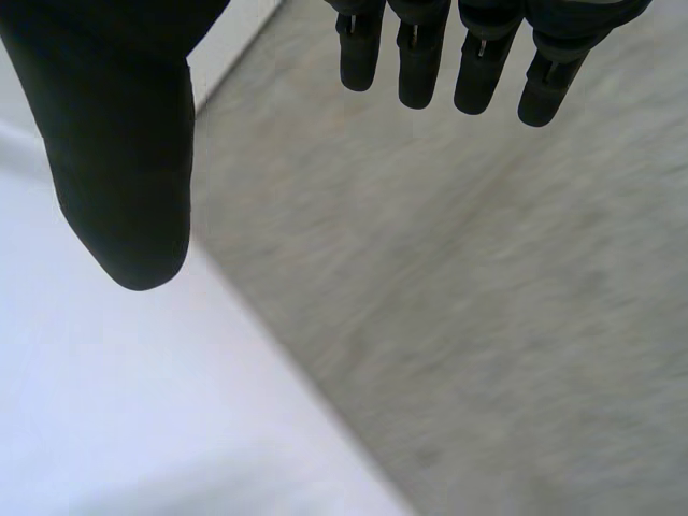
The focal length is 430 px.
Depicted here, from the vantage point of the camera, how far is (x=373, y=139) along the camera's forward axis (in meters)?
0.721

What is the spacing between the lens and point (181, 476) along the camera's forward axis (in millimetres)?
356

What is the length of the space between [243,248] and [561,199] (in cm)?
53.3

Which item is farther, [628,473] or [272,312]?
[272,312]

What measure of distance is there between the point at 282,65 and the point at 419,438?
0.719 m

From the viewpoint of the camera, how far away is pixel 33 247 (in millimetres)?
473

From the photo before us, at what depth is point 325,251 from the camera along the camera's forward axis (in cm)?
71.8

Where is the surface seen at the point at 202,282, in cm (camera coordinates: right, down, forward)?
(-23.2, 4.7, 71.5)

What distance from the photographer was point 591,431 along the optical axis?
0.516 metres

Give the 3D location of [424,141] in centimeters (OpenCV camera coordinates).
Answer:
(13.5, -18.2, 68.2)

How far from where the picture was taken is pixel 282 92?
0.826m

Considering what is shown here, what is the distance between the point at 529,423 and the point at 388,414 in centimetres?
19.1

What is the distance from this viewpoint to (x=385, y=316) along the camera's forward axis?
65.4 centimetres

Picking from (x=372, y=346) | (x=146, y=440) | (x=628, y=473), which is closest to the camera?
(x=146, y=440)

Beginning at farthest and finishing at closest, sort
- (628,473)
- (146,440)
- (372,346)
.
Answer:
(372,346), (628,473), (146,440)

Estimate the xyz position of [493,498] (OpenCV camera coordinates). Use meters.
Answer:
(0.200, 0.317, 0.546)

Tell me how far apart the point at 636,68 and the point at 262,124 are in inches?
24.15

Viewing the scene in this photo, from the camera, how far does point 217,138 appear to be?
34.39 inches

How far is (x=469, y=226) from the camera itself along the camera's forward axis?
24.68 inches

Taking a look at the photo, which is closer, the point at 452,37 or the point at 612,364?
the point at 612,364

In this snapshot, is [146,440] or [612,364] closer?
[146,440]

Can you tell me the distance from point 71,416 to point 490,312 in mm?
498

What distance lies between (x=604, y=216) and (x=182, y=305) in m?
0.588
